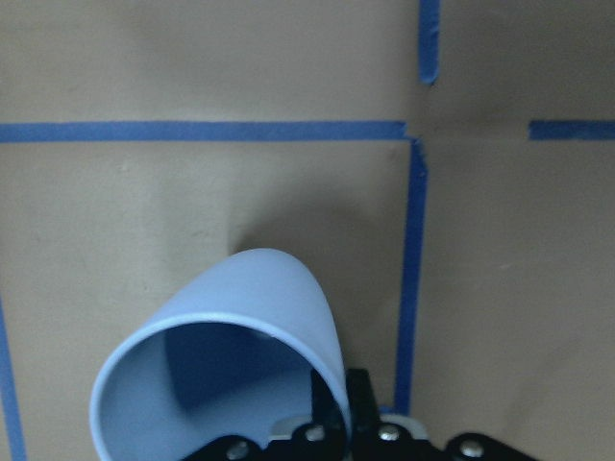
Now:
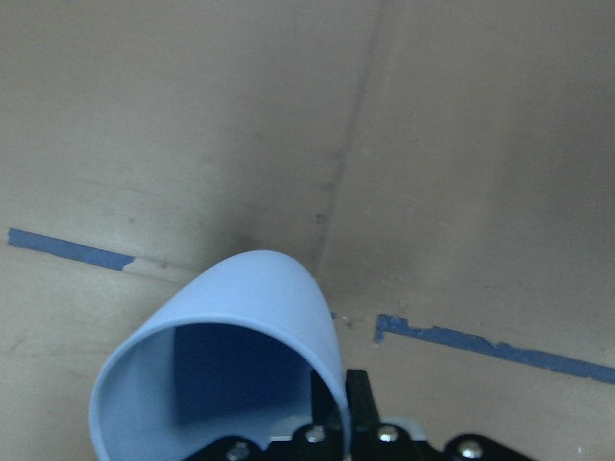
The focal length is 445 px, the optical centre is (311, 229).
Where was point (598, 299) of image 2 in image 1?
out of view
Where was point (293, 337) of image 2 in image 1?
moved
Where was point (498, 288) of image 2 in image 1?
out of view
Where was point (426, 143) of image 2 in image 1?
out of view
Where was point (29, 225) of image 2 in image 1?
[552, 111]
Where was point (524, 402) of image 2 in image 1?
out of view
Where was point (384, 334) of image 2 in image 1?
out of view
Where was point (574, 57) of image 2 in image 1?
out of view
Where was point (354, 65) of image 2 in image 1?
out of view
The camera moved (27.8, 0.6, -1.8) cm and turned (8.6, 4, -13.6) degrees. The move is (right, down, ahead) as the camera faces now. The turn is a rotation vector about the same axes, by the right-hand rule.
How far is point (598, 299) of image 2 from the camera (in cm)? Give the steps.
Same point in image 1: out of view, so can't triangulate
Depth: about 26.8 cm
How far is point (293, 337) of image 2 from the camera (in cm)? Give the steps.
Same point in image 1: it moved, so can't triangulate
Depth: about 13.8 cm
